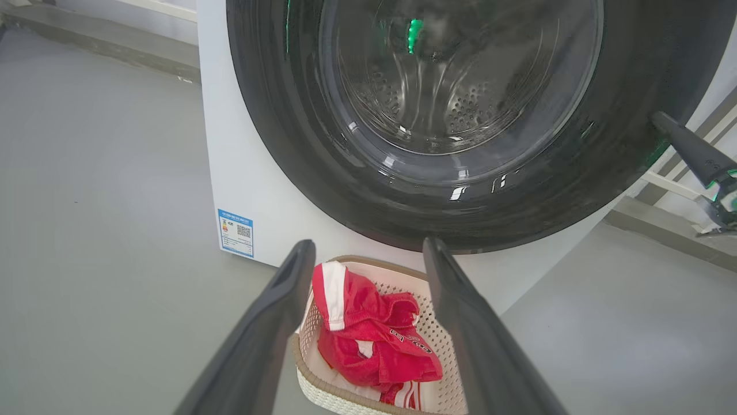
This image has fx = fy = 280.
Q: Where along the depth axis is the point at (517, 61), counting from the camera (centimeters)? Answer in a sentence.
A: The point at (517, 61) sits 32.4 centimeters from the camera.
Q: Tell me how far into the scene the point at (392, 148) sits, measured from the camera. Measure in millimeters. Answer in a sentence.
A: In camera coordinates, the point at (392, 148) has a depth of 430 millimeters.
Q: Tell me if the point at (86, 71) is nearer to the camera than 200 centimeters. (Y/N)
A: Y
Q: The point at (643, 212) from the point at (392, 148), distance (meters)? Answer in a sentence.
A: The vector from the point at (643, 212) to the point at (392, 148) has a length of 1.644 meters.
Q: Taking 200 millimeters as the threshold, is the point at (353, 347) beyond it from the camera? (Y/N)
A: Y
